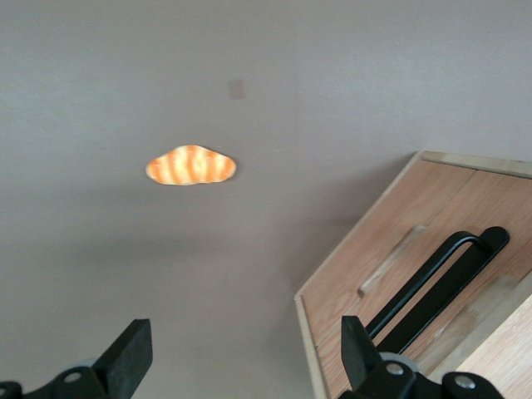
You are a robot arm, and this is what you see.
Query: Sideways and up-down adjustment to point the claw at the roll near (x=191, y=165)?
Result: Pointing the fingers straight at the roll near (x=191, y=165) calls for a shift of 0.111 m to the left and 0.053 m up.
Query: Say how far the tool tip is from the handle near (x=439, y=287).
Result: Measured from the fingertips, the handle near (x=439, y=287) is 0.243 m away.
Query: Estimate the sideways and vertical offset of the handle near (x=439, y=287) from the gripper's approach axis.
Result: To center the handle near (x=439, y=287) on the tool axis, the gripper moves 0.184 m to the right and 0.056 m down.
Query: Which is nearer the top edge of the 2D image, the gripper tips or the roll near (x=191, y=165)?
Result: The roll near (x=191, y=165) is nearer the top of the 2D image than the gripper tips.
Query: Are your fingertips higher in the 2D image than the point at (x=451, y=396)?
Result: Yes.
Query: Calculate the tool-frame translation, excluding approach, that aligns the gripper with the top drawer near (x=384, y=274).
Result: The in-plane displacement from the gripper axis to the top drawer near (x=384, y=274) amounts to 0.161 m to the right and 0.078 m down.
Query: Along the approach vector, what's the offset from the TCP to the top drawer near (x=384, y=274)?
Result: Depth-wise, along the approach, the top drawer near (x=384, y=274) lies in front of the fingers by 0.234 m.
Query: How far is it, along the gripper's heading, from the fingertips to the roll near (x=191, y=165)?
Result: Depth-wise, along the approach, the roll near (x=191, y=165) lies in front of the fingers by 0.377 m.
